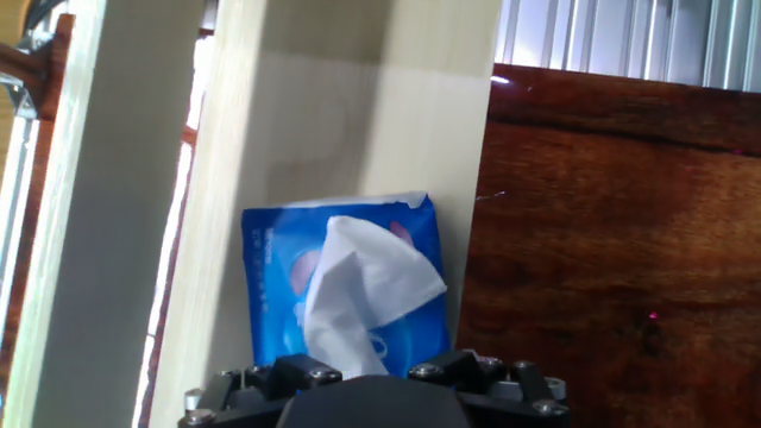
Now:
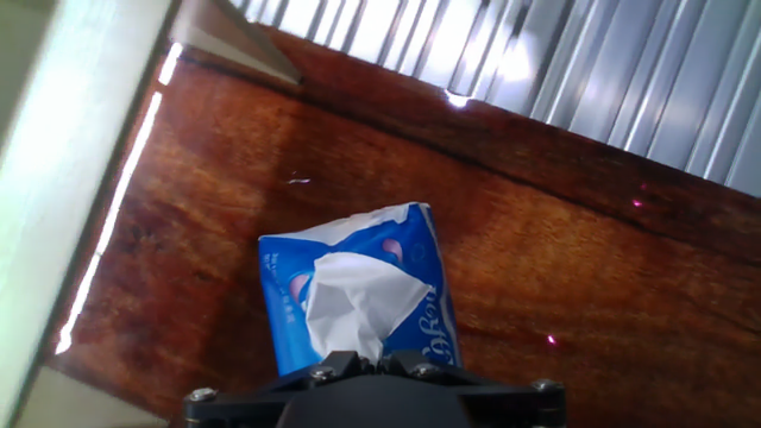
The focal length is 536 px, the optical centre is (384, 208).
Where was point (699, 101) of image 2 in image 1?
out of view
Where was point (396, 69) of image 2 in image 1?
[563, 68]
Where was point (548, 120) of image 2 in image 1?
[726, 86]
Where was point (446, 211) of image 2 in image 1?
[650, 193]
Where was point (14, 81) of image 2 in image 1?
[359, 132]
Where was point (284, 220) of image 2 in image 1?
[487, 238]
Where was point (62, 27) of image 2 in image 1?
[397, 70]
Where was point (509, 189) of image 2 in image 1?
[706, 159]
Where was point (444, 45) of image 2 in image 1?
[605, 36]
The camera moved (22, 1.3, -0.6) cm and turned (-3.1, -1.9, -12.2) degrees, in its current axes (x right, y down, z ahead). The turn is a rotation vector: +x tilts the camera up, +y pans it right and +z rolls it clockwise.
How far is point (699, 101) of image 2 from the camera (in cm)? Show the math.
Match in image 1: out of view, so can't triangulate
Depth by eye ≈ 51.9 cm
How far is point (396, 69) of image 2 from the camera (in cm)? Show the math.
Match in image 1: (563, 68)
Lens distortion: small
With the camera's turn undone = (563, 68) rotated by (3.1, 1.9, 12.2) degrees = (615, 79)
Parallax in x = 615 − 396 = 219 px
Pixels from centre = 615 − 384 = 231 px
Depth = (focal length × move right − pixels from centre × move ahead) ÷ parallax = (536 × 22 − 231 × (-0.6)) ÷ 219 = (11792 − (-138.6)) ÷ 219 = 11930.6 ÷ 219 = 54.5 cm
